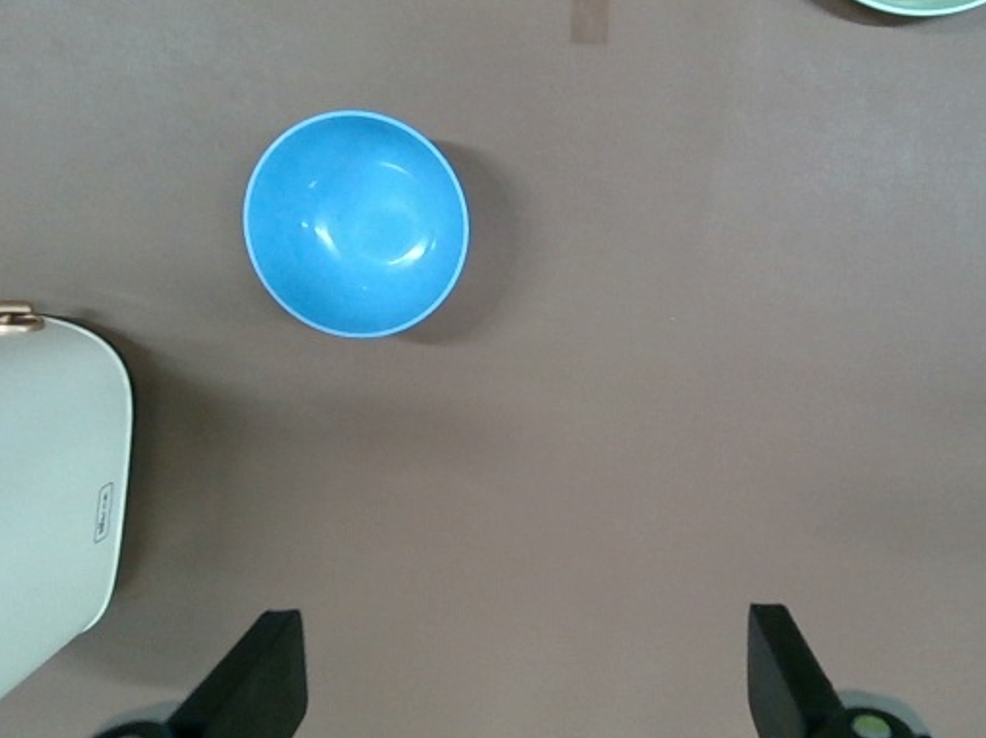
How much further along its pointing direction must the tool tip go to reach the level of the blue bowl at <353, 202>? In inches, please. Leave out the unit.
13.1

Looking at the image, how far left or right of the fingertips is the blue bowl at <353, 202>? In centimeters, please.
left: 13.5

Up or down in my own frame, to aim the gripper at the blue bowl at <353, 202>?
up

